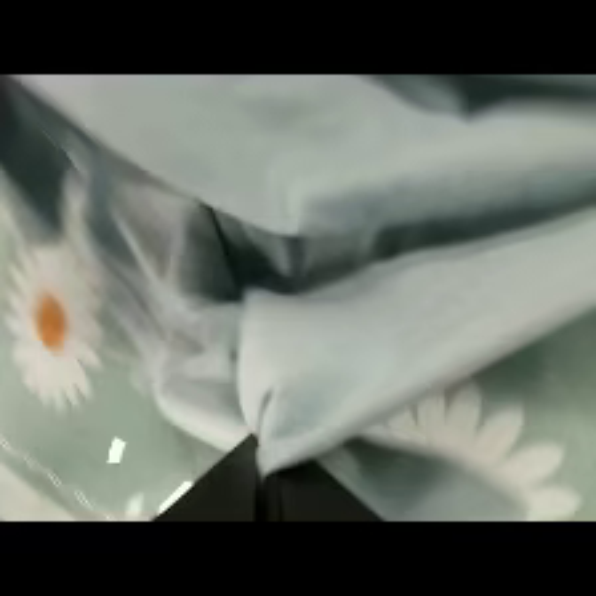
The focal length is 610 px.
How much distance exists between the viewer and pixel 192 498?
0.142 m

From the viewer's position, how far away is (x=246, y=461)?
0.167 m

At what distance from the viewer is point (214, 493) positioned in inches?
5.68

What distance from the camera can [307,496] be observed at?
0.473 ft
